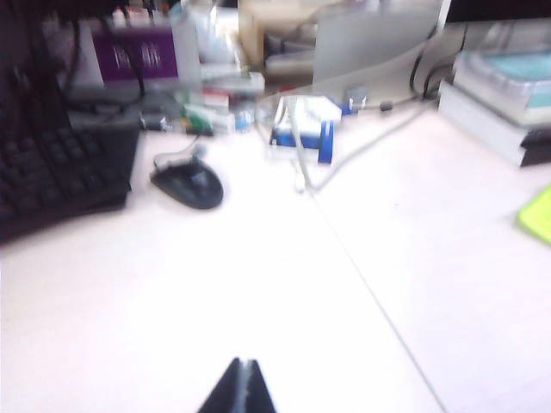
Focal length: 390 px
<question>Range to the black computer mouse @ (190, 181)?
1: 0.475 m
2: 0.863 m</question>
<answer>1</answer>
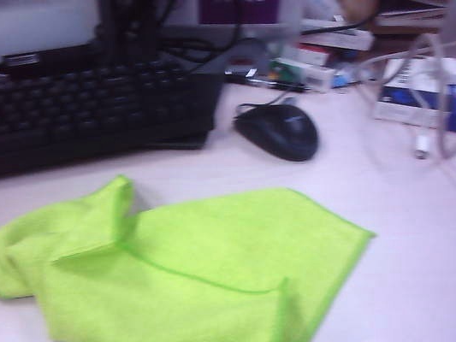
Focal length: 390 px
<question>Range to the black computer mouse @ (281, 128)?
1: 0.390 m
2: 0.995 m
3: 0.623 m
4: 1.590 m</question>
<answer>1</answer>
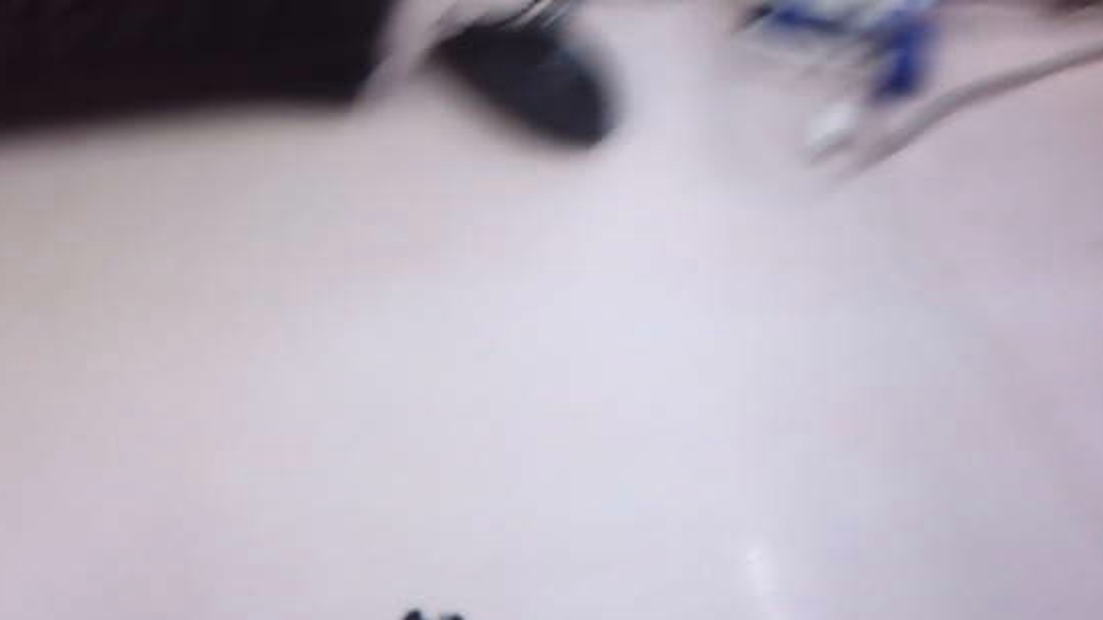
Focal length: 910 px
<question>Range to the black computer mouse @ (520, 65)?
1: 0.406 m
2: 0.762 m</question>
<answer>1</answer>
